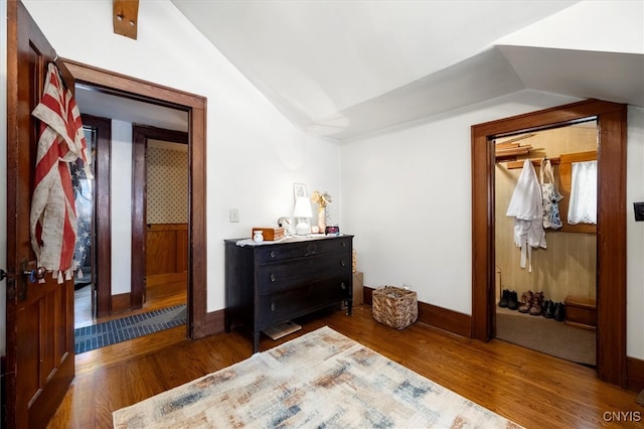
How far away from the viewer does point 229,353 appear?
2191mm

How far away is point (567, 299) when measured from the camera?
274cm

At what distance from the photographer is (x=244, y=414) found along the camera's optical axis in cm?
152

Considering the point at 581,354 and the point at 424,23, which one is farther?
the point at 581,354

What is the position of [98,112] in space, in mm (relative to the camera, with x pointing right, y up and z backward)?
(-2375, 1083, -2832)

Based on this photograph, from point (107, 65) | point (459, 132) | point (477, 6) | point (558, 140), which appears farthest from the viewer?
point (558, 140)

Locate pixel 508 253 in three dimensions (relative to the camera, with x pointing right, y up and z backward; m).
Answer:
(2.43, -0.50, -3.47)

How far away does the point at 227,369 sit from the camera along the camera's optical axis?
1958mm

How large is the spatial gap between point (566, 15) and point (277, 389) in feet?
8.65

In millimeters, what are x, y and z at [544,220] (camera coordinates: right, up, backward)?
(2579, -64, -3090)

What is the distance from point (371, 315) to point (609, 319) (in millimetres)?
1869

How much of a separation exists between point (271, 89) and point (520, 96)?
222 centimetres

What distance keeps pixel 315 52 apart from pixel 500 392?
2.75 meters

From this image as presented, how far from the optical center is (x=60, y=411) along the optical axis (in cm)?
155

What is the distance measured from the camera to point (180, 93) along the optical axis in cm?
235

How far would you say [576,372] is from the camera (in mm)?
1918

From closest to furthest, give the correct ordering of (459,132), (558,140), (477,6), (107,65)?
1. (477,6)
2. (107,65)
3. (459,132)
4. (558,140)

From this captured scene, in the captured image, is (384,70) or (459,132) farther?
(459,132)

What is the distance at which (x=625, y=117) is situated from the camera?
1.74 meters

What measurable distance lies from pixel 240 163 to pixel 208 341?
169cm

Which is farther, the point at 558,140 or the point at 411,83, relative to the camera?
the point at 558,140

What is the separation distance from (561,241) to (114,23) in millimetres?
4809

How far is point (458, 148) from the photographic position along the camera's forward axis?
255cm
